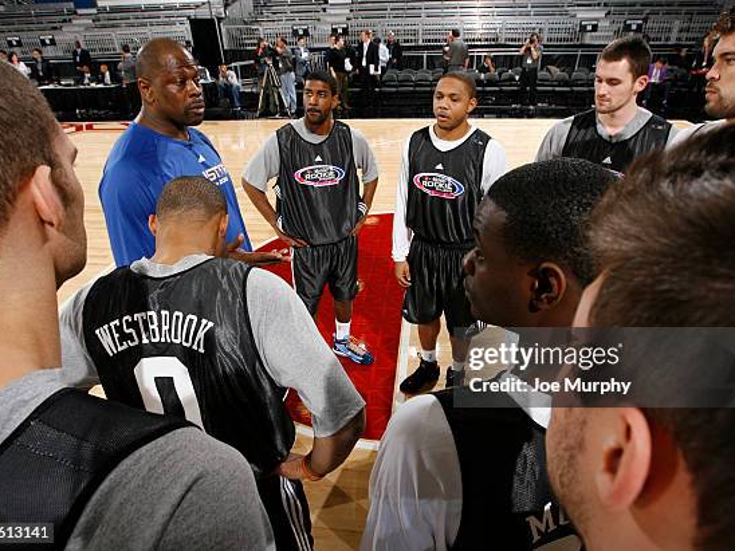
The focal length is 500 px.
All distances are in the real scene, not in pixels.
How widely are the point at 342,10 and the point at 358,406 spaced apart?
18.0m

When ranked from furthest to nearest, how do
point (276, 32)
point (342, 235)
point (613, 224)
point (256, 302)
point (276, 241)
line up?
point (276, 32)
point (276, 241)
point (342, 235)
point (256, 302)
point (613, 224)

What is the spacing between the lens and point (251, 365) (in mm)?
1482

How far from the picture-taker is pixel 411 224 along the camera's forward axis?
125 inches

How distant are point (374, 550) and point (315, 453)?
444 millimetres

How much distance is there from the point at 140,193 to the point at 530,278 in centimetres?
196

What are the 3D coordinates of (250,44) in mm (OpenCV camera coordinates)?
(-3920, -7719, 16663)

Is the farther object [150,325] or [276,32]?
[276,32]

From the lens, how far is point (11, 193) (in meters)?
0.72

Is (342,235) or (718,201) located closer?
(718,201)

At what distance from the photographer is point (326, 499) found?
251 cm

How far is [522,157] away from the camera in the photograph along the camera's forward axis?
8227 millimetres

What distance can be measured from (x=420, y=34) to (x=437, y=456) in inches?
656

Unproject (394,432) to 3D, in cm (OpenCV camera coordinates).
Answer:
(6, 35, 111)

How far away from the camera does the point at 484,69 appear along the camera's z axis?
42.7ft

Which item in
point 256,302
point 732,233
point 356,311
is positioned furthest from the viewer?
point 356,311

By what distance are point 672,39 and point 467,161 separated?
15.0 metres

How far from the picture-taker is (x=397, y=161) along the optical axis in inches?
325

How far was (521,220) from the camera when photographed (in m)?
1.19

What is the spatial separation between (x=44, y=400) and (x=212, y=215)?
1001mm

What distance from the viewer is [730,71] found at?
250 centimetres

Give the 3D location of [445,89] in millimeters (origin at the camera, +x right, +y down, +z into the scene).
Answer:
(470, -1117, 2954)

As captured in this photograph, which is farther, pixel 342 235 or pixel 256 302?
pixel 342 235
